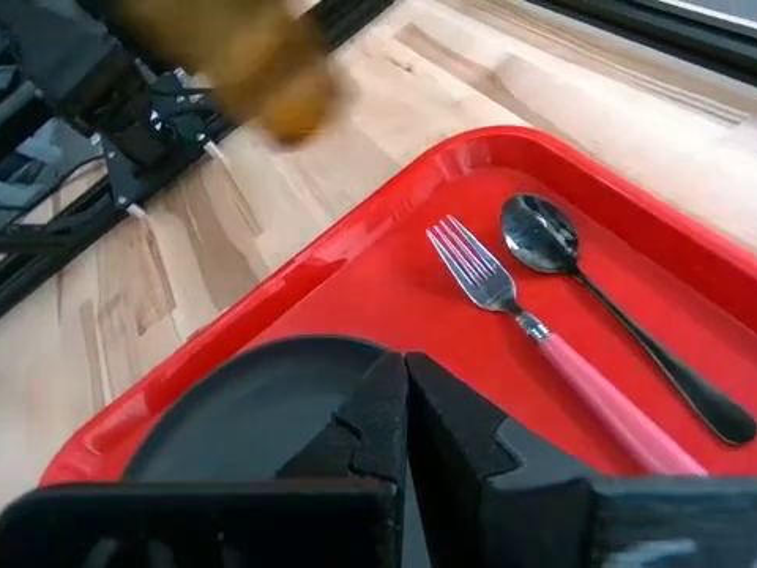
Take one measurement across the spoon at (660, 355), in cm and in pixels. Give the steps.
Real span ≈ 17.1 cm
Edge pixels: (507, 202), (747, 442)
Span in pixels = √((747 - 507)² + (442 - 202)²) = 339 px
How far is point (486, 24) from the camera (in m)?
0.464
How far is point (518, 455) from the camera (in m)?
0.063
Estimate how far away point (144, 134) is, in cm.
52.6
